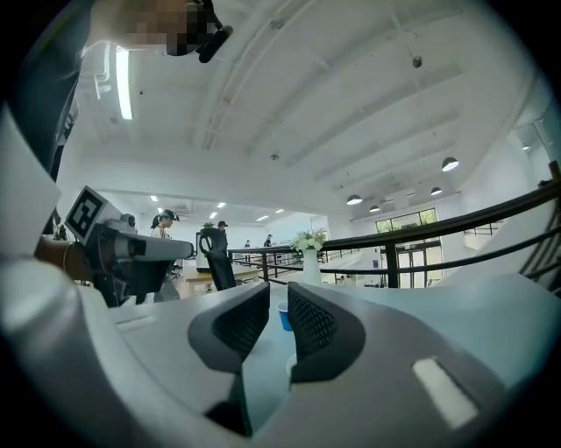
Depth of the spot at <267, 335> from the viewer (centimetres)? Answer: 32
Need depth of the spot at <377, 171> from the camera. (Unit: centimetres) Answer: 408
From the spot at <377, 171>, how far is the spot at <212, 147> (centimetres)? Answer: 538
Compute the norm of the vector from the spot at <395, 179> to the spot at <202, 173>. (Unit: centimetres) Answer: 657
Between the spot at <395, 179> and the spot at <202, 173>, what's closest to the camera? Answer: spot at <202, 173>
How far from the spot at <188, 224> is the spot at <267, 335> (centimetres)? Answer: 588
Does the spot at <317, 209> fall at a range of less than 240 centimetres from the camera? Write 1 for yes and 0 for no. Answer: 0
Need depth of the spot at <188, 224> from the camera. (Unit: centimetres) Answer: 483
